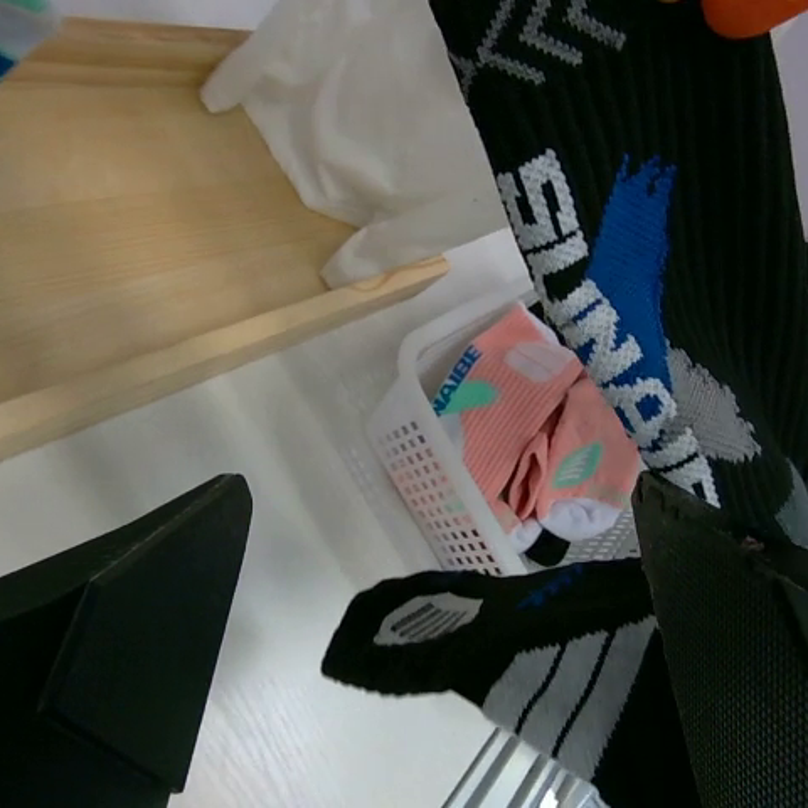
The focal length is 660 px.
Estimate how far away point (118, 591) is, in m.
0.091
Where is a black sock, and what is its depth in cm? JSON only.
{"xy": [632, 127], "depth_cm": 11.7}
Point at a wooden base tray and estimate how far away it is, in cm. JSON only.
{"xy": [101, 243], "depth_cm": 41.8}
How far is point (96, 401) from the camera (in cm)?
34.0
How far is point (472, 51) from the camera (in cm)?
11.1
